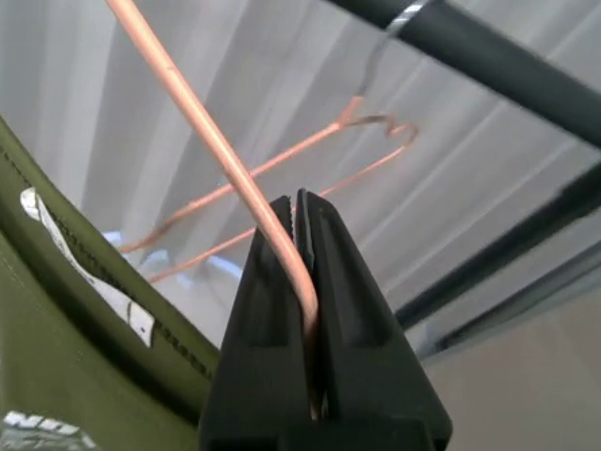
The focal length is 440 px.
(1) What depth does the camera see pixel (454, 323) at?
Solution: 165.0 cm
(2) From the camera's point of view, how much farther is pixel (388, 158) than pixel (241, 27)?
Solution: 28.2 cm
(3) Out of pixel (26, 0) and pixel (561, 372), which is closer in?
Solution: pixel (26, 0)
